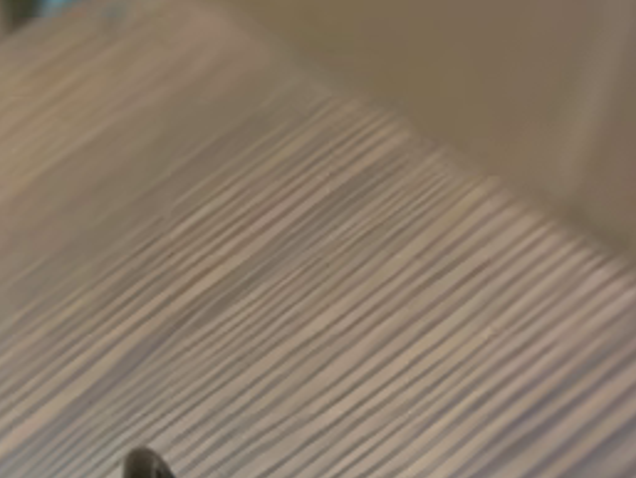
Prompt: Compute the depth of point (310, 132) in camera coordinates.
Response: That's 11.7 inches.

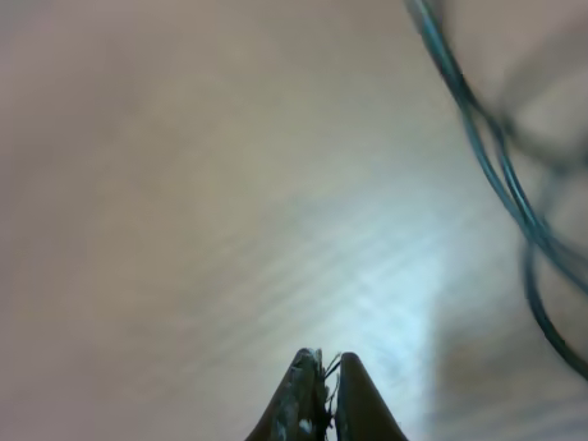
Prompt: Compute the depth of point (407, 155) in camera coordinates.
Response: That's 7.8 inches.

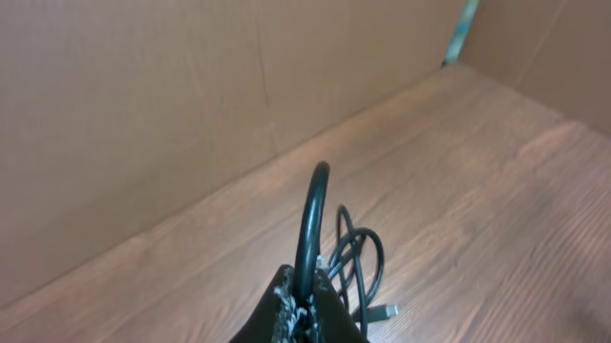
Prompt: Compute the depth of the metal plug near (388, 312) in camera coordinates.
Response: That's 22.0 inches.

